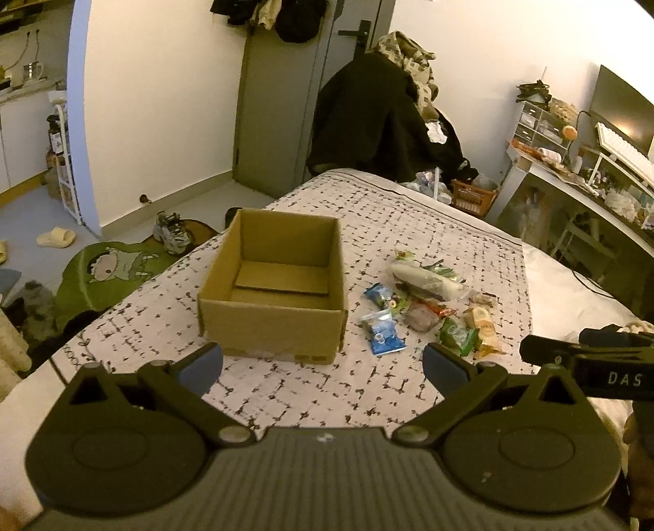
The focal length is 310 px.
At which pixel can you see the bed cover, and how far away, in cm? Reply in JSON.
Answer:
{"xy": [408, 213], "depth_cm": 73.7}

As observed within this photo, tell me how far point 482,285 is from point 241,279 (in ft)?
1.482

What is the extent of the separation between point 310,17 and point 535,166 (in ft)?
3.923

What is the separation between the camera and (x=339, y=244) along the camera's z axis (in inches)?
15.99

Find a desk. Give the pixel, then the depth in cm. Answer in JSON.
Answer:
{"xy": [551, 177], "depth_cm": 65.4}

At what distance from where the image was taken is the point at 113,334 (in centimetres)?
32.9

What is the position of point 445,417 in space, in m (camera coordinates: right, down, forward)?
(0.030, 0.036, 0.064)

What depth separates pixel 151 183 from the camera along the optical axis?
51.28 inches

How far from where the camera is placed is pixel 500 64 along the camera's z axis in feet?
2.847

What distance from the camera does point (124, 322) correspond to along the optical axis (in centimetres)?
35.0

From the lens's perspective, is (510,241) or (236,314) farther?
(510,241)

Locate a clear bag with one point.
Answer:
(425, 280)

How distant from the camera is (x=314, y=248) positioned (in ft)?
1.619

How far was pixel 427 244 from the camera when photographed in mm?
644

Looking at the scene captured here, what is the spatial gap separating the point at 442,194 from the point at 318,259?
600 mm

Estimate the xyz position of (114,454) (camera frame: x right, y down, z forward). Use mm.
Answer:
(-44, 38, 44)

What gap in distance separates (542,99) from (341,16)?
97.0cm

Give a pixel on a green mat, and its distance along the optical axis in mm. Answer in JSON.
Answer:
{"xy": [106, 269], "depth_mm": 1031}

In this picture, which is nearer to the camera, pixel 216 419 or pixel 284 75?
pixel 216 419

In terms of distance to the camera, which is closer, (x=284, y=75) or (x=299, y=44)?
(x=299, y=44)

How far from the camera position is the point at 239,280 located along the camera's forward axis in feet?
1.538
